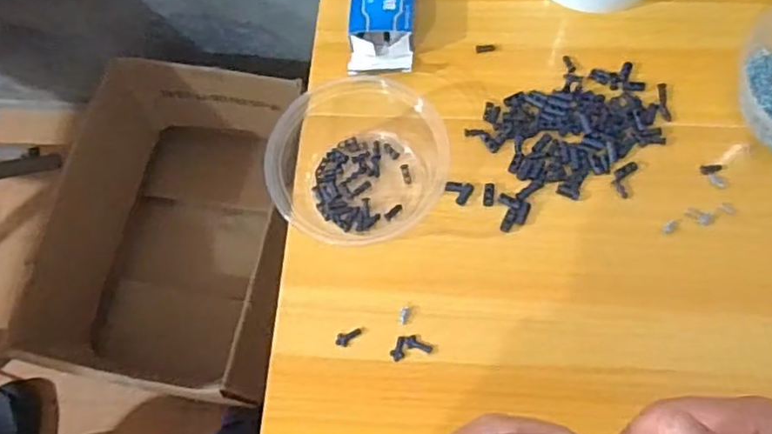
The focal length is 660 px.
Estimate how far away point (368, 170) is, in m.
0.490
